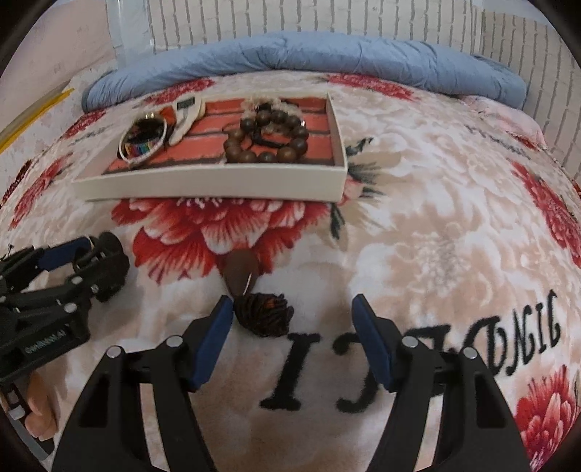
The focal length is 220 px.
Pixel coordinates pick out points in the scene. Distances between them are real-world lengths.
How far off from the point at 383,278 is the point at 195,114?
0.338 m

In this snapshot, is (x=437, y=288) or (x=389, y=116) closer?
(x=437, y=288)

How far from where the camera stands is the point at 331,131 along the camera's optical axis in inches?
10.01

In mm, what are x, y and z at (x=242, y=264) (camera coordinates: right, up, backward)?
(-32, -17, -145)

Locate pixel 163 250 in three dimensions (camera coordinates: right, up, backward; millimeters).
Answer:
(-101, -9, -157)

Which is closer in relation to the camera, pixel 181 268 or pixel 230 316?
pixel 230 316

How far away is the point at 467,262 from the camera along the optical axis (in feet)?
0.454

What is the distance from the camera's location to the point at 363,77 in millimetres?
542

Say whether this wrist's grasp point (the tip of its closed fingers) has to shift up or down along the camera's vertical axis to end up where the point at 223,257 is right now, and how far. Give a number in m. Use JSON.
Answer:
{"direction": "up", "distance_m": 0.023}

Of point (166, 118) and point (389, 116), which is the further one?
point (389, 116)

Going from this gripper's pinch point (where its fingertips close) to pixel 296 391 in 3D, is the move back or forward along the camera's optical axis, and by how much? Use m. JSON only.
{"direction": "back", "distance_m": 0.032}

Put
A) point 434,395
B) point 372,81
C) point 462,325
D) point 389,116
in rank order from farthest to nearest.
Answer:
point 372,81 → point 389,116 → point 462,325 → point 434,395

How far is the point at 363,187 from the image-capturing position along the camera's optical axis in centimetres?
20.2

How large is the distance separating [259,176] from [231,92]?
0.407 meters

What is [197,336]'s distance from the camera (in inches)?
3.07

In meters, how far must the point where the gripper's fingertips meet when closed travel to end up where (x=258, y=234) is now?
0.062

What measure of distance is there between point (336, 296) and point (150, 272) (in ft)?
0.443

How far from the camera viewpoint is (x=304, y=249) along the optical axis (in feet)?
0.524

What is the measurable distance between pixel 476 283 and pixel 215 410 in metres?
0.195

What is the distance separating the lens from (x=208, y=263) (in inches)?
5.96

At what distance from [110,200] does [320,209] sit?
241 millimetres

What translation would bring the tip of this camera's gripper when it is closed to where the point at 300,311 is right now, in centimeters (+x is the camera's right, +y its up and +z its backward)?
(0.5, -0.8, -0.1)

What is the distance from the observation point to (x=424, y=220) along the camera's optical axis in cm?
17.2

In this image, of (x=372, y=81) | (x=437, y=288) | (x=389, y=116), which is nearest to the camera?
(x=437, y=288)

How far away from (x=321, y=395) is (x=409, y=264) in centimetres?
10.9

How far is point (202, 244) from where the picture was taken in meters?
0.161

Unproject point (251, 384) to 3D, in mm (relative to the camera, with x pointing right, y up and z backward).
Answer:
(-21, -78, -100)
